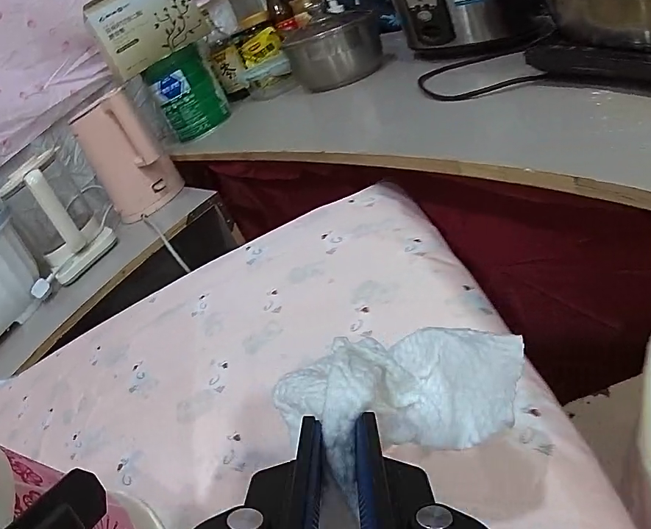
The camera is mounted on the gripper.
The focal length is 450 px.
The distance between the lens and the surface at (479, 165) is 387mm.
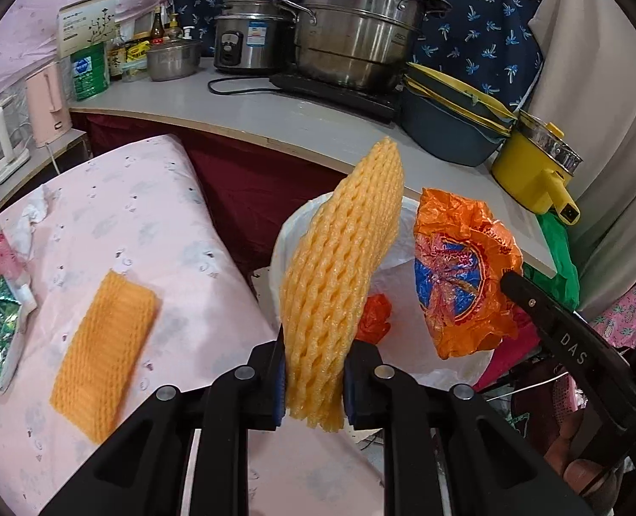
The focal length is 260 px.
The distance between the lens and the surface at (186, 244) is 233mm.
